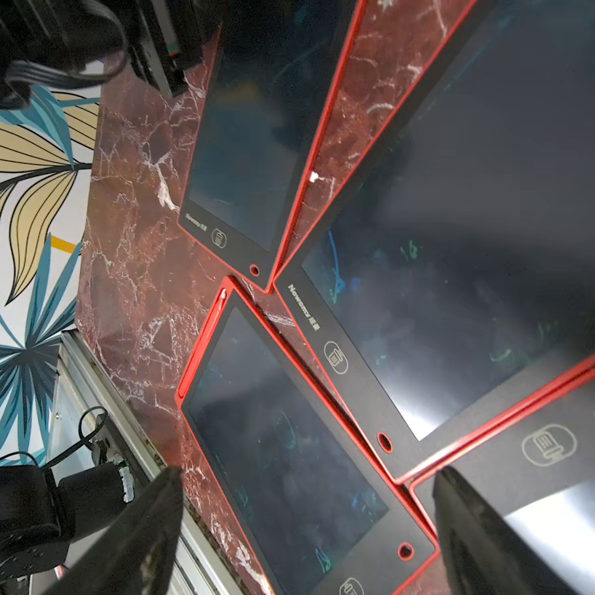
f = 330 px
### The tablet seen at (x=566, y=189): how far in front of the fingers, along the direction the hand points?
approximately 7.7 cm

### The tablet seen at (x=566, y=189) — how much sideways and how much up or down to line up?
right: 10.5 cm and up: 6.2 cm

